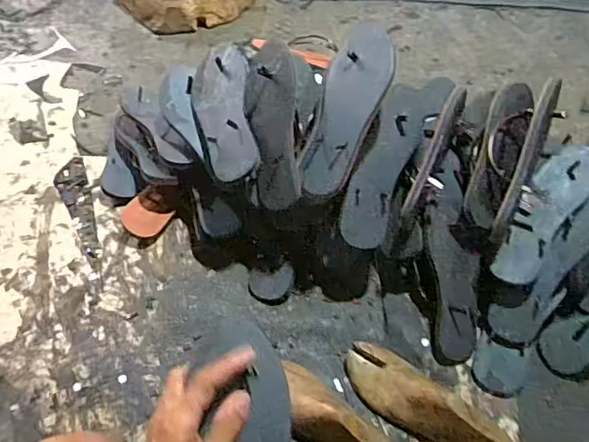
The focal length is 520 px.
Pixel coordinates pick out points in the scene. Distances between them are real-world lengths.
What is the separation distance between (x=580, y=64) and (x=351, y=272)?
2.733 ft

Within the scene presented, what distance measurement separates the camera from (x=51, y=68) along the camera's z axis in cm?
114.3

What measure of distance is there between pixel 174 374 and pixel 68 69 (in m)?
0.911

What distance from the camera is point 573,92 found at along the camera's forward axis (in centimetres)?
113.1

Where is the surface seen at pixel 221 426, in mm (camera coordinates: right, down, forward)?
(-62, 172, 435)

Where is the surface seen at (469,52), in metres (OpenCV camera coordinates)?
(0.409, -0.395, 1.238)

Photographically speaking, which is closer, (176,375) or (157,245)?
(176,375)

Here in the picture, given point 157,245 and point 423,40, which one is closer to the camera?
point 157,245

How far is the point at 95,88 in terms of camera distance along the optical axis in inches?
43.37

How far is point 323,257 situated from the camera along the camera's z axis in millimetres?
850

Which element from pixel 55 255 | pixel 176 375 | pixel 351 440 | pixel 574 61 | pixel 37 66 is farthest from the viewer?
pixel 574 61

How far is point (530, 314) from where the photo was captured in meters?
0.773

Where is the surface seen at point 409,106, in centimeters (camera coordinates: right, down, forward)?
(17.2, -17.2, 78.9)

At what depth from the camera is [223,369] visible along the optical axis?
0.440 meters

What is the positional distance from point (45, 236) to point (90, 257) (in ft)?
0.301

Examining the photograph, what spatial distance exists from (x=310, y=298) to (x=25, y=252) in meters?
0.485

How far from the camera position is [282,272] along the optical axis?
0.837 metres

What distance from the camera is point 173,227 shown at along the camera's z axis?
90.1cm

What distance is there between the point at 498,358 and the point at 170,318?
19.49 inches

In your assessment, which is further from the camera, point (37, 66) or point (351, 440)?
point (37, 66)

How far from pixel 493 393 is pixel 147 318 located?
528 millimetres

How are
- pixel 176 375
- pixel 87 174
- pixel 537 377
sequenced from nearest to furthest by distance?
pixel 176 375
pixel 537 377
pixel 87 174

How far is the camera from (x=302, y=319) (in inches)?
32.42
